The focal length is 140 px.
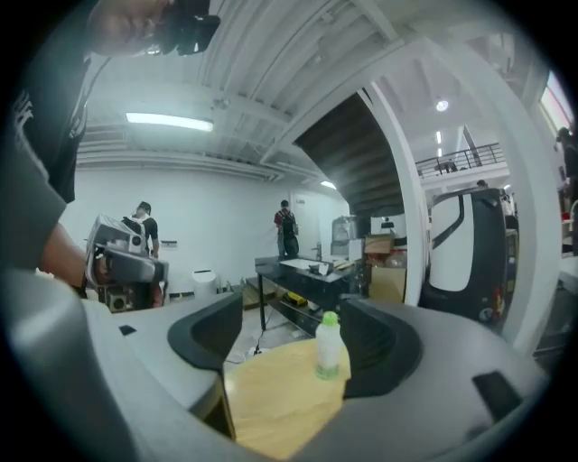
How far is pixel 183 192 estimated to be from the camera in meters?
2.115

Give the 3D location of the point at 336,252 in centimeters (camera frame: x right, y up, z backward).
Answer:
(75.5, -38.3, -216.1)

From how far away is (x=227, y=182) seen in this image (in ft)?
8.445

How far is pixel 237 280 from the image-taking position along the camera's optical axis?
256.9 centimetres

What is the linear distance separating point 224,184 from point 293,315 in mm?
2585

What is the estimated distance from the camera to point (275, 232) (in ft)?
10.214

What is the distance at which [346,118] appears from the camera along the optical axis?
1.406m

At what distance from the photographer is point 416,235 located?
0.764m

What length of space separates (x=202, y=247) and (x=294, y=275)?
7.125 ft

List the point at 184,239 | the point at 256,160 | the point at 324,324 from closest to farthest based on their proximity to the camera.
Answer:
the point at 324,324
the point at 184,239
the point at 256,160

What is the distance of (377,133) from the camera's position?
1.391m

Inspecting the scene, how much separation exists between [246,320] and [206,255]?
4.652 feet

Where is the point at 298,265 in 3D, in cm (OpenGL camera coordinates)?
(6.5, -29.0, -105.3)

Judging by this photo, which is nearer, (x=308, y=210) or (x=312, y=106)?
(x=312, y=106)

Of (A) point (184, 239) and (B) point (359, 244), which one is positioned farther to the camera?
(A) point (184, 239)

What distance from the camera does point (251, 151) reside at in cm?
229.1

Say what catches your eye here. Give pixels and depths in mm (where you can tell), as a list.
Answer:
- black workbench (298, 272): 819 mm
- round wooden table (272, 398)
- green cap (330, 318): 253 mm

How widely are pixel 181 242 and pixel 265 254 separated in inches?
65.80
